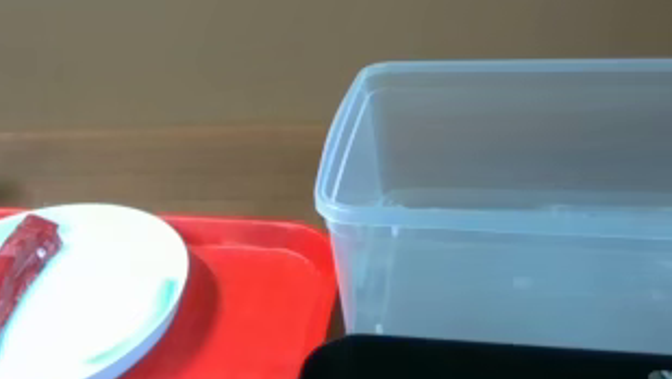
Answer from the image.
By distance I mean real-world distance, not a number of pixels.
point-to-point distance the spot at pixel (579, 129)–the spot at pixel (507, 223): 19 cm.
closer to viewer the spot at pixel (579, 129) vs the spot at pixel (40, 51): The spot at pixel (579, 129).
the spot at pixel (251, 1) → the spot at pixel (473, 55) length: 19 cm.
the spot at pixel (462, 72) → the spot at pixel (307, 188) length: 15 cm.
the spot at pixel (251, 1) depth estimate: 59 cm.
